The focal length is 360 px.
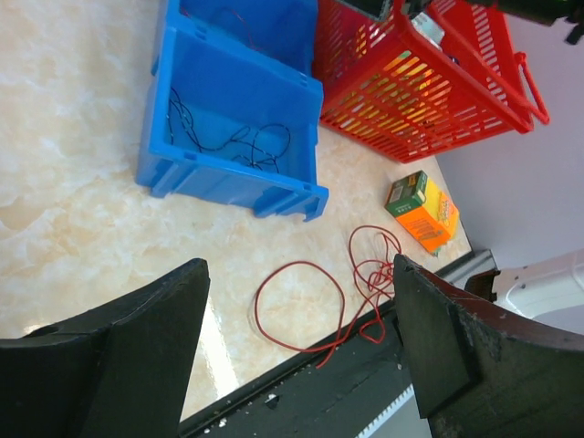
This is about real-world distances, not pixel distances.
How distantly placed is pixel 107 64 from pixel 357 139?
40.2 centimetres

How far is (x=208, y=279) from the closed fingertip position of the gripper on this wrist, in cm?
3.9

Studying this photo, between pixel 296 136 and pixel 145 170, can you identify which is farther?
pixel 296 136

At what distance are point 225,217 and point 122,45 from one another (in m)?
0.25

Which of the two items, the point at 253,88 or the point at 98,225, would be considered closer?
the point at 98,225

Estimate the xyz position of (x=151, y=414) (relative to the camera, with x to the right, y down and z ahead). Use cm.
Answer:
(-3.8, 5.1, 9.2)

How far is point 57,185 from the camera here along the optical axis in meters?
0.35

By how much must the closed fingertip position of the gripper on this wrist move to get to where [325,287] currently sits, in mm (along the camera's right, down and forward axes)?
(41, 80, 371)

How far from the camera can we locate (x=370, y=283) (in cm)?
57.8

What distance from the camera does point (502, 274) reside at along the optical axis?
0.52 m

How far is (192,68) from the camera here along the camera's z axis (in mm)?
405

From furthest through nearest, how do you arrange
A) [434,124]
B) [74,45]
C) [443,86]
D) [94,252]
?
1. [434,124]
2. [443,86]
3. [74,45]
4. [94,252]

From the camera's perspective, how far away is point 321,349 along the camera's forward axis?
485mm

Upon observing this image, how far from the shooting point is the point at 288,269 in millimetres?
491

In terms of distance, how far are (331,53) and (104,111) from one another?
32.7cm

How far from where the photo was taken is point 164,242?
15.80 inches

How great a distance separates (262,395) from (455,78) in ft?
1.49

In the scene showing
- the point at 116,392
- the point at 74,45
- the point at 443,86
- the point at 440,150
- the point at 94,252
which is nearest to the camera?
the point at 116,392

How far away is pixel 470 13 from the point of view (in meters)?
0.68

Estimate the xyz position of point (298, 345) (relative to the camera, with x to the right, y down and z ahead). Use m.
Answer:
(0.003, 0.165, 0.468)

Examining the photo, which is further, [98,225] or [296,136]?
[296,136]

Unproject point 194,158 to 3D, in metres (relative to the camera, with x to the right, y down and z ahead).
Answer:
(-0.094, -0.057, 0.329)

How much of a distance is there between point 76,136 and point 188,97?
13.9 centimetres

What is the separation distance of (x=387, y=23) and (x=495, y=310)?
16.24 inches

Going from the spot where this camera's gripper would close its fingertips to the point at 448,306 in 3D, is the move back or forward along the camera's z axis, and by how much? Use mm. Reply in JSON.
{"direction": "back", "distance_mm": 58}

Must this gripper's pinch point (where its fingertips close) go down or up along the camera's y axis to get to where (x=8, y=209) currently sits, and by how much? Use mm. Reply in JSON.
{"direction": "up", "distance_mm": 29}

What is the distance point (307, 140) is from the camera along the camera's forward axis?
50.9 cm
